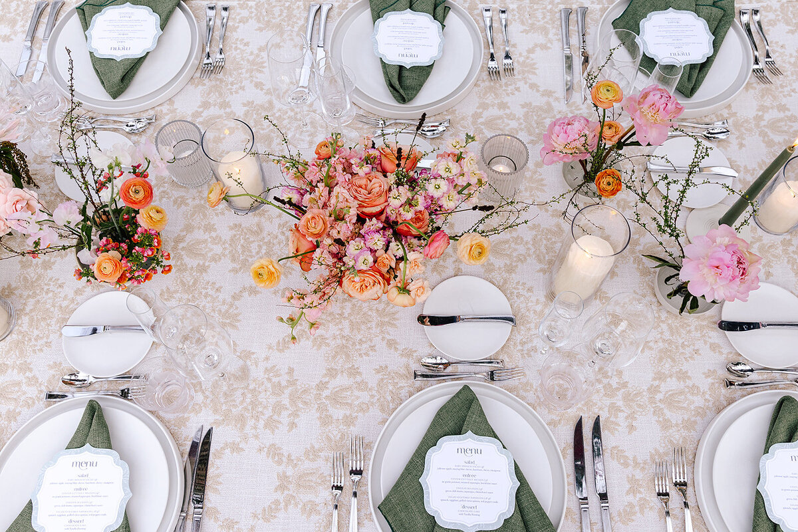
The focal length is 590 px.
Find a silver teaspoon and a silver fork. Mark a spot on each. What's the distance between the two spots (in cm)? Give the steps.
Silver teaspoon: pixel (445, 364), depth ≈ 99.6 cm
Silver fork: pixel (477, 374), depth ≈ 98.7 cm
Gap across the image ≈ 5.5 cm
Depth gap = 99.6 − 98.7 = 0.9 cm
Total distance = √(gap across the image² + depth gap²) = √(5.5² + 0.9²) = 5.6 cm
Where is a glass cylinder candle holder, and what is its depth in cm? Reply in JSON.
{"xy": [589, 251], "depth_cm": 92.1}
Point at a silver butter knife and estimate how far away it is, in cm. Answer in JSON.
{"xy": [459, 319], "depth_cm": 101.4}
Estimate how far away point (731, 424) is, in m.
0.933
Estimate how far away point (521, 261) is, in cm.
107.3
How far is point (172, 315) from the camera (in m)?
0.942
